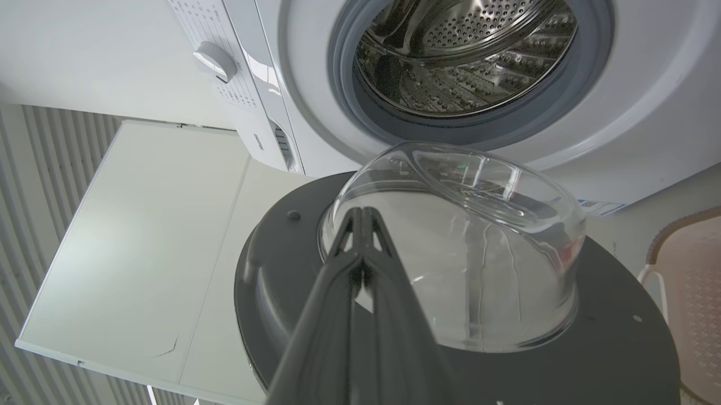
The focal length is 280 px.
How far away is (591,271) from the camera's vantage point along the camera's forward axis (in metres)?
0.286

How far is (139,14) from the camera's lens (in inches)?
33.78

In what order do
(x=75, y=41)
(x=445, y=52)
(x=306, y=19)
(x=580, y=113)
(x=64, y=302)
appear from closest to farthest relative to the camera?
(x=306, y=19)
(x=580, y=113)
(x=445, y=52)
(x=75, y=41)
(x=64, y=302)

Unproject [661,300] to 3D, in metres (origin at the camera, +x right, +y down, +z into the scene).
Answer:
(0.450, 0.147, 0.389)

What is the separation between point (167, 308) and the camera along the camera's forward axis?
3.839ft

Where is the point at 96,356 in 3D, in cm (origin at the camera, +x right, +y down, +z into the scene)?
(-109.9, 65.2, 112.2)

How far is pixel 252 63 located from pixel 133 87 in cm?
119.8

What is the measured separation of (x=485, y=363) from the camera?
21.3 centimetres

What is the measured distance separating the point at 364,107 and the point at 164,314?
1.260m

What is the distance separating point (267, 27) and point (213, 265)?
116.1 centimetres

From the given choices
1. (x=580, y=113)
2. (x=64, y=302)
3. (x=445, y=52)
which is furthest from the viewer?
(x=64, y=302)

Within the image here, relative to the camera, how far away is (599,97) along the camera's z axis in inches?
14.16

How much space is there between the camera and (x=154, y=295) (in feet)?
3.912

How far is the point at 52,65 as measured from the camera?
1.095 metres

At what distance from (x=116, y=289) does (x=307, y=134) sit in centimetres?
130.4

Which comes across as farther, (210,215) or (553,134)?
(210,215)

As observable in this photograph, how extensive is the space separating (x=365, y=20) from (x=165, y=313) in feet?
4.483

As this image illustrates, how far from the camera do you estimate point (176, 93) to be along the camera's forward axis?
3.909ft

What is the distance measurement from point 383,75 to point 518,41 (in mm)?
312

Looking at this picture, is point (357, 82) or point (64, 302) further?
point (64, 302)

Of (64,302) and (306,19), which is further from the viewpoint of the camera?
(64,302)

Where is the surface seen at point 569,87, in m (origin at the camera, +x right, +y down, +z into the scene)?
(0.279, -0.151, 0.357)

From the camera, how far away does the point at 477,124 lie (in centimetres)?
50.9
